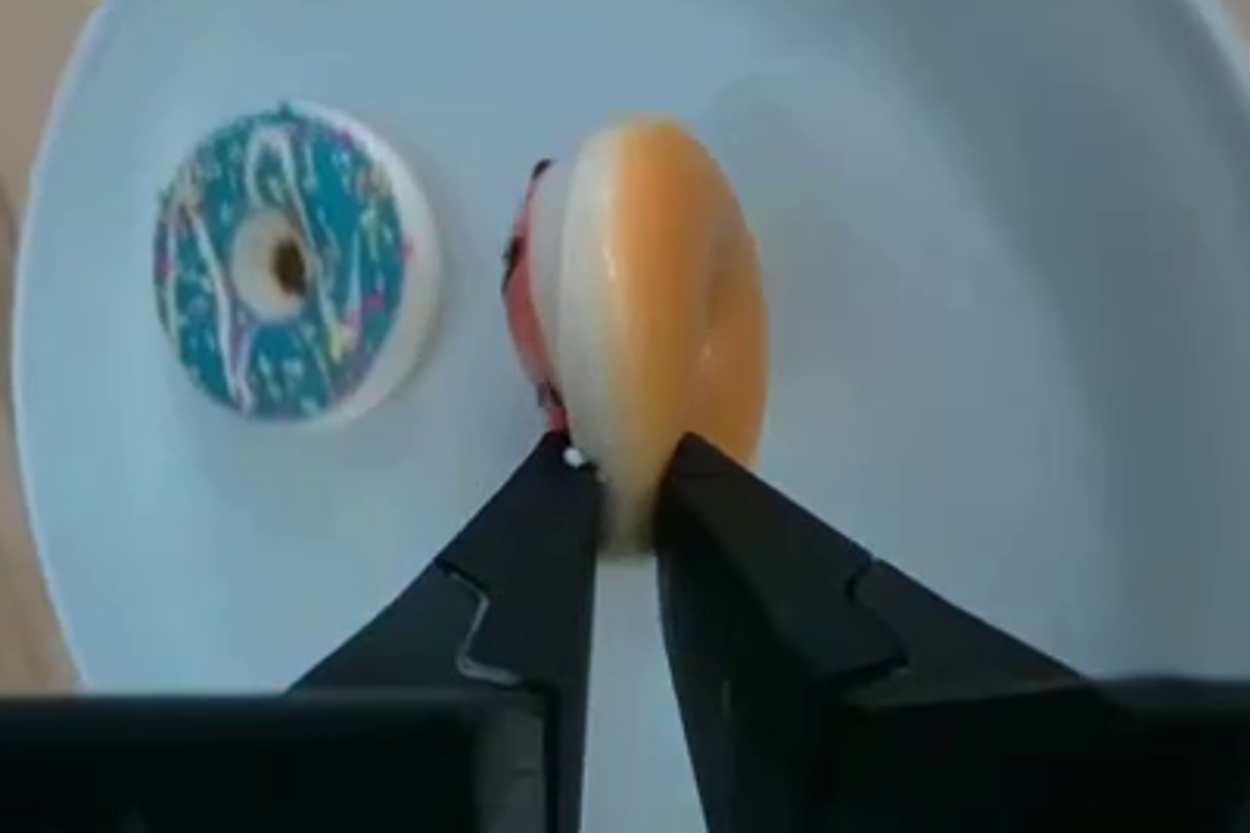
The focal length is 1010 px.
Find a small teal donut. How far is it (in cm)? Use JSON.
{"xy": [290, 262], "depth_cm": 15.0}
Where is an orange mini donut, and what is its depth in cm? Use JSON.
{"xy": [629, 262], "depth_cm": 9.5}
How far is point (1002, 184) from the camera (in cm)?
11.2
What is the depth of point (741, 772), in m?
0.076
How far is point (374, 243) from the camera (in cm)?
14.2
